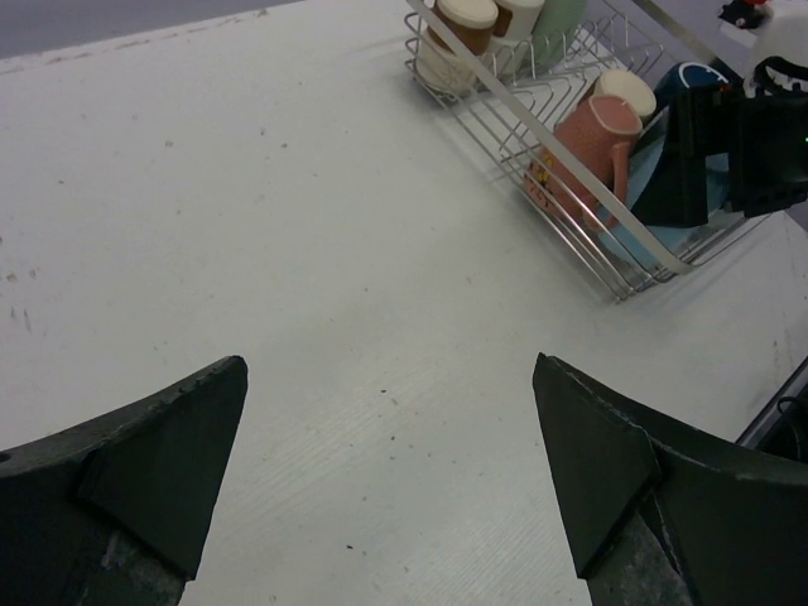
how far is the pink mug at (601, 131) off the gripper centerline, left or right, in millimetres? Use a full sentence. The side offset from the fingertips to the pink mug at (601, 131) works out to 177 millimetres right.
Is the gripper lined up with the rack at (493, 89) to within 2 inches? No.
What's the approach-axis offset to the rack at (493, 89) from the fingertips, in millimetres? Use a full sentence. The along-axis distance from the fingertips to the rack at (493, 89) works out to 381 millimetres.
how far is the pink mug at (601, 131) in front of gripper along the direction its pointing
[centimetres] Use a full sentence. The remaining forward travel before the fingers are even with the pink mug at (601, 131) is 31.8 centimetres.
